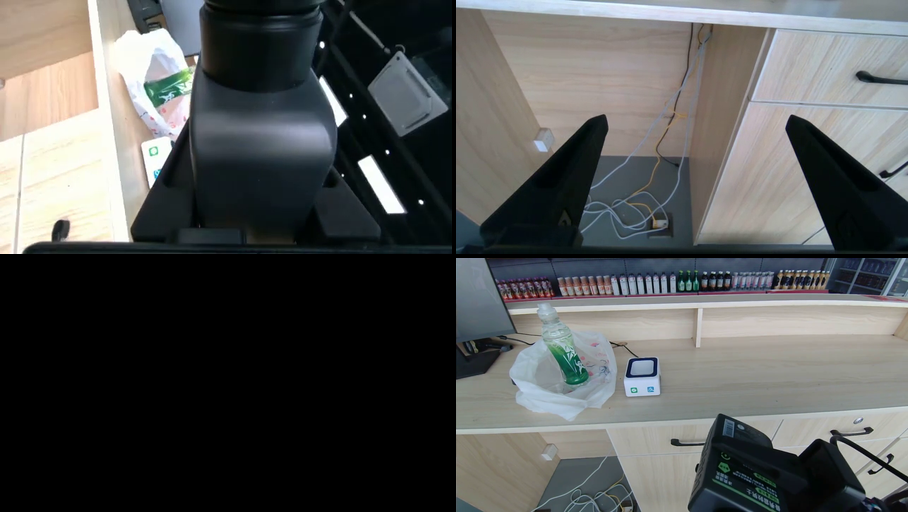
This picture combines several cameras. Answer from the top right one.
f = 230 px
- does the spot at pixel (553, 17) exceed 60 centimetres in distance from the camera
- yes
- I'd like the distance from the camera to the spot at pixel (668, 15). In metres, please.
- 0.269 metres from the camera.
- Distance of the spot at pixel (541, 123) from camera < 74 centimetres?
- no
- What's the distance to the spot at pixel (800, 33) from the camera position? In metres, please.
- 0.292 metres or so.
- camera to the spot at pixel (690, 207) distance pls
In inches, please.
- The camera is 46.5 inches from the spot at pixel (690, 207).
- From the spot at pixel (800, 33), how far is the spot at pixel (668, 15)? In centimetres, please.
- About 16.5 centimetres apart.
